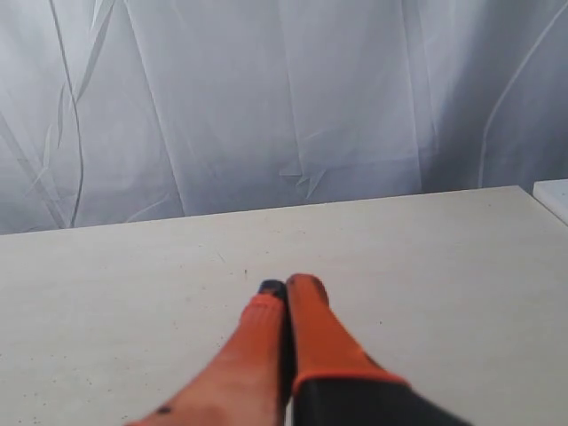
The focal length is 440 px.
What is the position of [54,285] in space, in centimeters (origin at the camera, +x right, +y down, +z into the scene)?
(-31.6, 12.5, 61.0)

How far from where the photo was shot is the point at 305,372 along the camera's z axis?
0.075m

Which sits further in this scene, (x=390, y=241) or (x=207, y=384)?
(x=390, y=241)

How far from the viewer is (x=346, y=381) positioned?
0.071 metres

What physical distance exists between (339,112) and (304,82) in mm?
83

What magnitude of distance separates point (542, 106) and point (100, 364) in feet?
2.578

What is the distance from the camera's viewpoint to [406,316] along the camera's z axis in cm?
48.1

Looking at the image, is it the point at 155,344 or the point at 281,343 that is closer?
the point at 281,343

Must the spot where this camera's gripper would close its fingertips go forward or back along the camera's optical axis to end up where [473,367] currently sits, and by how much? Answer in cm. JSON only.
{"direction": "forward", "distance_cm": 29.1}

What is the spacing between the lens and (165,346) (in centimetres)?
48.0

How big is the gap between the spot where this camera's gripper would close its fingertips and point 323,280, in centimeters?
44.4

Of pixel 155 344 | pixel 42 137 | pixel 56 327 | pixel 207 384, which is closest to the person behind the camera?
pixel 207 384

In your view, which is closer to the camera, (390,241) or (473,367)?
(473,367)

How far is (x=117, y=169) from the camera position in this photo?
855 millimetres

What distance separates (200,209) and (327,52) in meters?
0.395

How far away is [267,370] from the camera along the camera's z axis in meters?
0.075

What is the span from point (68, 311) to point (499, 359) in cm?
49.3

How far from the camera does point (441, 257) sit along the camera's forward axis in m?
0.571

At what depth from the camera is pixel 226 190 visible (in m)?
0.874

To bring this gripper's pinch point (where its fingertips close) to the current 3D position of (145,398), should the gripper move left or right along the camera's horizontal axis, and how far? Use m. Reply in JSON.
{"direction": "left", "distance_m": 0.132}

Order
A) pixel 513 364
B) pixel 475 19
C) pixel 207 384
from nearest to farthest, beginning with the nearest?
pixel 207 384
pixel 513 364
pixel 475 19

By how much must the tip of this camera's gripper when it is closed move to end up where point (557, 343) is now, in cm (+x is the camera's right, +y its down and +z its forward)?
(26.5, 11.0, 30.7)

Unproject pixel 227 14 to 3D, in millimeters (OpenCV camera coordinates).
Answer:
(-90, -293, 716)

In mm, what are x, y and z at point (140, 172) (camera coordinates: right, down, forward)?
(-278, -44, 857)

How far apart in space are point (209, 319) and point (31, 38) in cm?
57.7

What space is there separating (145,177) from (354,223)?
43.0cm

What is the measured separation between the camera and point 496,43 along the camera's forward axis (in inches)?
28.53
